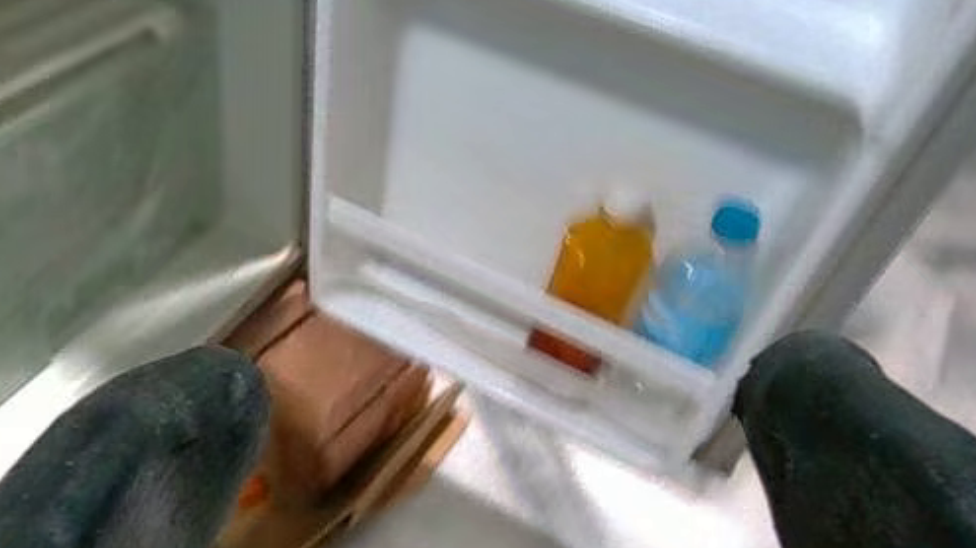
Q: Planning a pinch grasp on the blue-capped bottle located at [697, 304]: how wide is it in millimeters? No need to be exact. Digits only.
A: 50
Q: dist the blue-capped bottle located at [697, 304] to the orange bottle located at [606, 261] in millimeters? No need to be exact. Digits only.
A: 59
Q: the depth at the blue-capped bottle located at [697, 304] in millimeters? No need to be exact. Digits only.
A: 469
